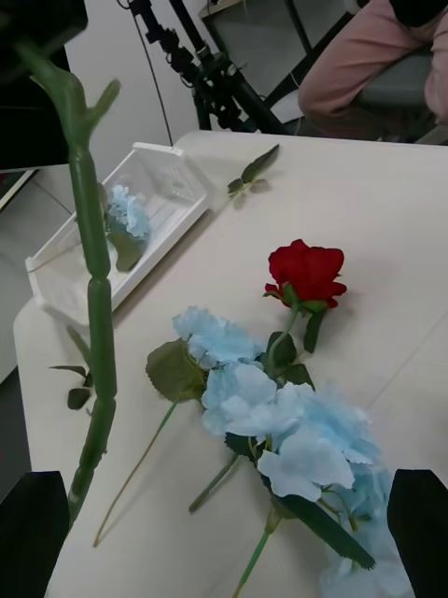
### How much distance separates the camera from the spot at 239,242? In m, please. Just the number.
0.595

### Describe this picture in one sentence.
Artificial-looking light blue flowers and a red rose lie on a white table, with a white tray holding another blue flower, a green stem in the foreground, and a seated person in pink trousers in the background.

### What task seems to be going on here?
Artificial-looking flowers seem to be getting picked up and sorted or arranged, perhaps into the tray.

### Compute the depth of the spot at 412,160 in camera coordinates. In m, please. Just the number.
0.477

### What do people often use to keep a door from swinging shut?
A doorstop

### How distant is the spot at 357,476 from the flowers @ 253,173? In m, please. Just the number.
0.564

### How much distance separates the camera from the flowers @ 253,173? In m, please. Just the number.
0.684

